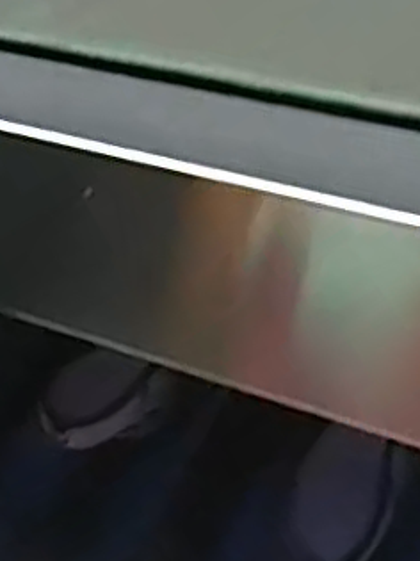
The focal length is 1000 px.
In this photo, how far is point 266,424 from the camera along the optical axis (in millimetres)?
762

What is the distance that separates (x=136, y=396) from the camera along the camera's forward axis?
29.44 inches

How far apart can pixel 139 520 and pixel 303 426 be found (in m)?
0.143

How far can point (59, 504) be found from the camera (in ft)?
2.537

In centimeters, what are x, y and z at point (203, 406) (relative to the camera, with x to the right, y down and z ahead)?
(-0.6, 9.9, 78.5)

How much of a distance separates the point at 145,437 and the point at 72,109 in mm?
501

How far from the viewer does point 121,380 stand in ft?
2.492

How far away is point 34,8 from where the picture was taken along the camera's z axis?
1.284 feet

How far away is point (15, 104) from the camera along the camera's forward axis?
1.072 ft

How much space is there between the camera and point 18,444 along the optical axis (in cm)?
80.1

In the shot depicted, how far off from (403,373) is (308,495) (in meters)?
0.206

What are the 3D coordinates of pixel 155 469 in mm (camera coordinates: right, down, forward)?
(-43, 146, 773)

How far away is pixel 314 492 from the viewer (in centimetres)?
74.2

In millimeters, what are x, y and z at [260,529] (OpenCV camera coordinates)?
(36, 183, 740)

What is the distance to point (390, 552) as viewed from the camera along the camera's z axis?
713 millimetres
